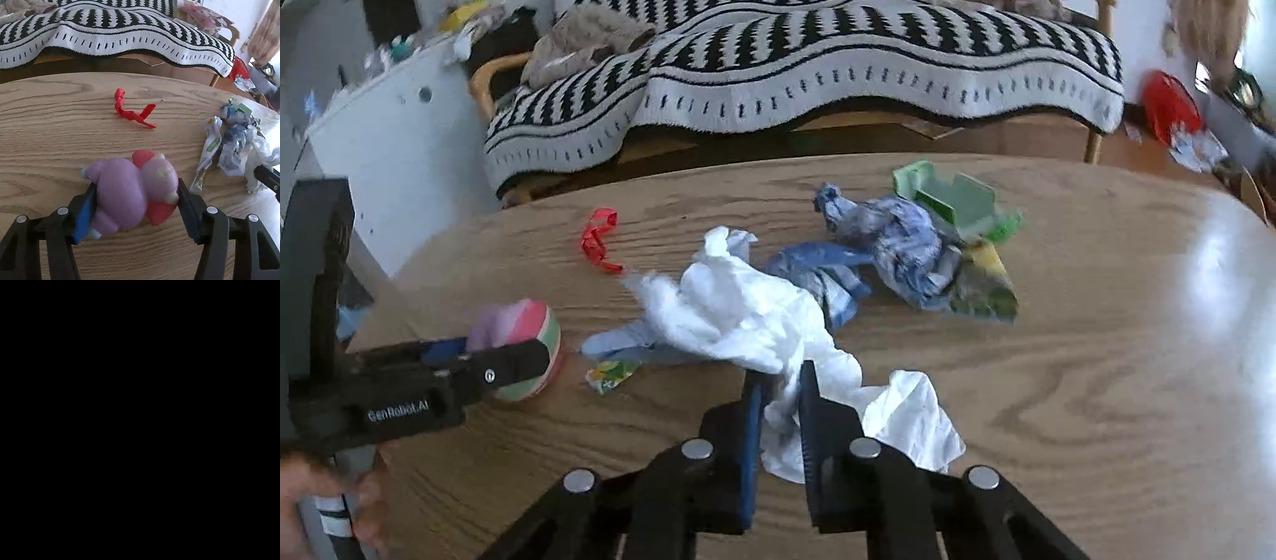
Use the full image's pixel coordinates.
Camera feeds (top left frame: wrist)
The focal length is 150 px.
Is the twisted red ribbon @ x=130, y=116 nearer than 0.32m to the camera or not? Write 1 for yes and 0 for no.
1
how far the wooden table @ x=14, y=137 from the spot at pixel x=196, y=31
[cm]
96cm
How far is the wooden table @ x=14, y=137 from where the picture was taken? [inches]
5in
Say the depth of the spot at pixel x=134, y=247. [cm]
10cm
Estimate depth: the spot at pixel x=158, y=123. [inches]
7in
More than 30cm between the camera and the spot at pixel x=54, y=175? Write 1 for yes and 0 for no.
0
